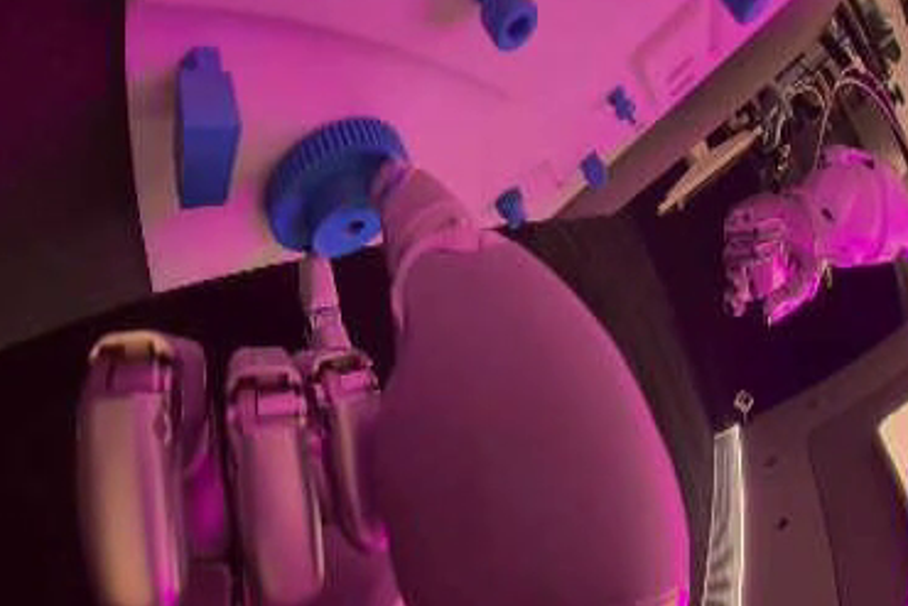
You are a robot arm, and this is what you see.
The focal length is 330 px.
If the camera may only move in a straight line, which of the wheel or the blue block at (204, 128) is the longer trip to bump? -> the wheel
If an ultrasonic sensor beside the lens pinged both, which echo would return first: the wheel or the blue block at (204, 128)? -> the blue block
